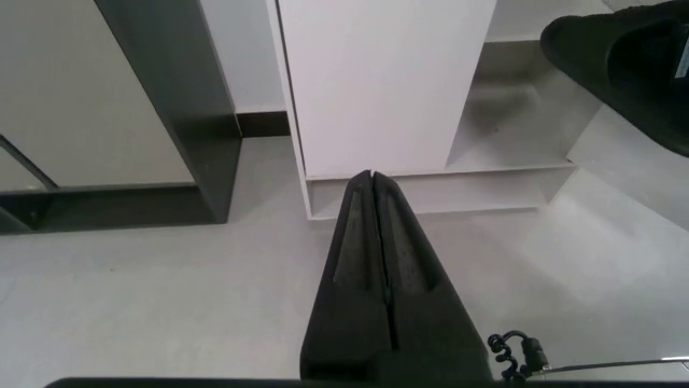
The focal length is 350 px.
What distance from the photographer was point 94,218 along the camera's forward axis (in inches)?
27.40

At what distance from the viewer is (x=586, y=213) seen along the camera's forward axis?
70.2cm

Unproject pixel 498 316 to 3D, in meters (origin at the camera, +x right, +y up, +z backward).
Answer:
(0.262, -0.198, -0.592)

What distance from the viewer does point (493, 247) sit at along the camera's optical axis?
666mm

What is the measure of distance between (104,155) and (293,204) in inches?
13.31

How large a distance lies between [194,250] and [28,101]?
0.336m

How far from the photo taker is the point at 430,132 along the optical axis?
53.5 centimetres

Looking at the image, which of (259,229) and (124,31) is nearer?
(124,31)

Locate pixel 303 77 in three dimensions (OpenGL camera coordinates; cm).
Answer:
(-5.2, 15.7, -45.0)

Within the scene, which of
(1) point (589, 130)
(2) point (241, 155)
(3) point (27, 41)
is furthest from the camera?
(2) point (241, 155)

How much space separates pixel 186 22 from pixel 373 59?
340mm

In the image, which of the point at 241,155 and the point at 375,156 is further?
the point at 241,155

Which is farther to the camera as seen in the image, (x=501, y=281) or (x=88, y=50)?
(x=501, y=281)

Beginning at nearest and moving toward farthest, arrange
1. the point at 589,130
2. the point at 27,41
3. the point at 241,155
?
1. the point at 27,41
2. the point at 589,130
3. the point at 241,155

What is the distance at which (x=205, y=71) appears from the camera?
635mm

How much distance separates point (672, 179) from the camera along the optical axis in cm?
49.1

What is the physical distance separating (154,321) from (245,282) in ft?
0.525

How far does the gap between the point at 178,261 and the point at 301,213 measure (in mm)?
249

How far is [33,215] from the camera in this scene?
0.669m

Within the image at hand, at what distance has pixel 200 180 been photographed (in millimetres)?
595

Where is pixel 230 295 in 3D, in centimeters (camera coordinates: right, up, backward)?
(-19.8, -16.9, -61.4)

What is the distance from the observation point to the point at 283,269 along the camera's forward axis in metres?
0.643

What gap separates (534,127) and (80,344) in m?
0.868
